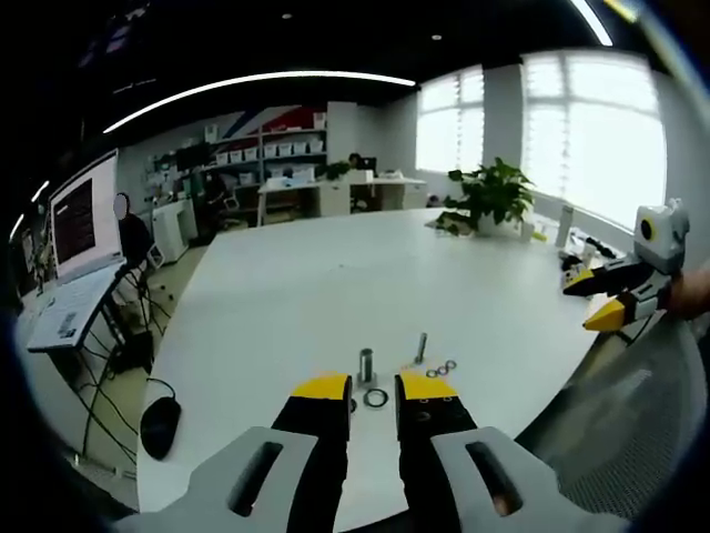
farther target (point (445, 184), point (388, 376)) = point (445, 184)
farther from lens, point (492, 365) or point (367, 191) = point (367, 191)
depth to point (383, 129) = 4.60 m
3D dist point (445, 184) to point (428, 123) = 1.18 m
lens-to-point (428, 123) distance = 3.35 m
point (429, 89) distance from viewpoint = 3.09 m
distance between point (388, 376) and point (367, 191) = 3.90 m
